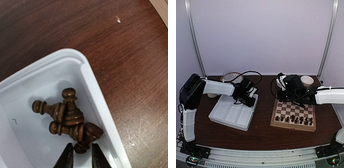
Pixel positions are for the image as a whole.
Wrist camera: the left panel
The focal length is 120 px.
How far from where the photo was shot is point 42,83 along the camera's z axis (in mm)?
90

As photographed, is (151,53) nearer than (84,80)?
No

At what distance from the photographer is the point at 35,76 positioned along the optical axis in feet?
0.219

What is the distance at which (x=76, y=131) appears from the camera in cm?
8.4

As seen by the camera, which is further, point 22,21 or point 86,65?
point 22,21

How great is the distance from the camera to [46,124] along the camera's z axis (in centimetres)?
9.4

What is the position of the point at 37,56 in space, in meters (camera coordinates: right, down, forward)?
(-0.043, -0.026, 0.103)

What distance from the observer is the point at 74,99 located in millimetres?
89

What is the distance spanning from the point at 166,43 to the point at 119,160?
0.137 meters

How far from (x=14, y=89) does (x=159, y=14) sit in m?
0.182

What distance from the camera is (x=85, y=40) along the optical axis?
107 mm

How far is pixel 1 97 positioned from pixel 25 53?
0.169ft

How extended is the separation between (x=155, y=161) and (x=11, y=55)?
0.650 ft

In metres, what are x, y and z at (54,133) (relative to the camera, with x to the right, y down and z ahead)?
(-0.024, 0.040, 0.087)

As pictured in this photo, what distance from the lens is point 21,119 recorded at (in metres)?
0.092

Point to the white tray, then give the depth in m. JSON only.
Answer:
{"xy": [72, 52], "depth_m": 0.062}

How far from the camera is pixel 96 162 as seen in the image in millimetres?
66
